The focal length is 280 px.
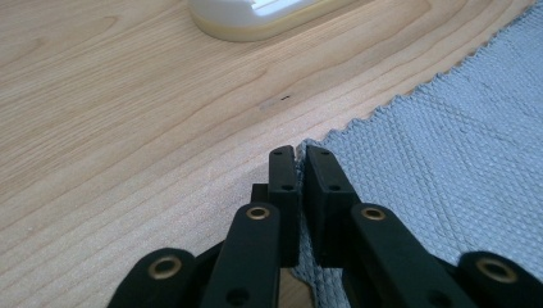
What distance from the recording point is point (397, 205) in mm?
94

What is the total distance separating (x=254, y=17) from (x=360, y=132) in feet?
0.289

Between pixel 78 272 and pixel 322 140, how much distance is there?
10.0cm

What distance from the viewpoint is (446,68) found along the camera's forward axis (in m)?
0.153

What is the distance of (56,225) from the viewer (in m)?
0.104

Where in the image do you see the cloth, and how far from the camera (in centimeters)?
(442,148), 10.8 centimeters

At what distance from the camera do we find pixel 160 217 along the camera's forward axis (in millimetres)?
106

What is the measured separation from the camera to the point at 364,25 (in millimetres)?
172

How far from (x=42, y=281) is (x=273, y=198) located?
0.086 m

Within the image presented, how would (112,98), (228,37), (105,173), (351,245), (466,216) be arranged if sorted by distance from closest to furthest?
(351,245) < (466,216) < (105,173) < (112,98) < (228,37)

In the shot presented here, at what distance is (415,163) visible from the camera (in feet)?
0.336

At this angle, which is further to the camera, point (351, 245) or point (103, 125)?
point (103, 125)

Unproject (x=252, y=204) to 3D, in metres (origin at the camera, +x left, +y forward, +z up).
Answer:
(0.005, 0.073, -0.013)

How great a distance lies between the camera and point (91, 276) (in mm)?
95

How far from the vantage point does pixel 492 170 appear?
0.330 feet

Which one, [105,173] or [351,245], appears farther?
[105,173]

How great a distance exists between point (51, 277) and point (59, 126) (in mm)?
68

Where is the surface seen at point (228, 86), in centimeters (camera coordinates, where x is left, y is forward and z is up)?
(2.2, 14.2, 3.5)
